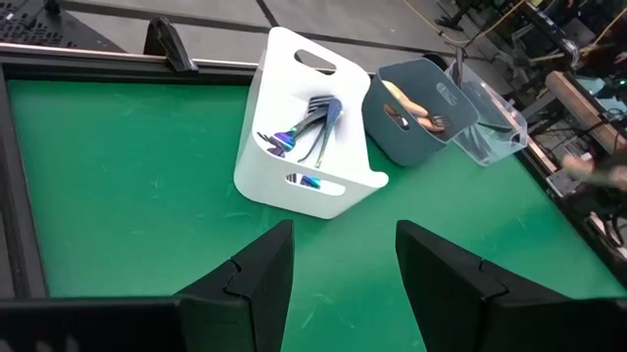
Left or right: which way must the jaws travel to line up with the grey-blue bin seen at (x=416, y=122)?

right

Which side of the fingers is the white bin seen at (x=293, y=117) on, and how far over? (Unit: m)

left: 0.039 metres

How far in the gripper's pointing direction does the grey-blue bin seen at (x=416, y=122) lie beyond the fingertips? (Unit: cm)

31.5 centimetres

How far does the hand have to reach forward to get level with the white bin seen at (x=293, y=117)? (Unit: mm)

288 millimetres

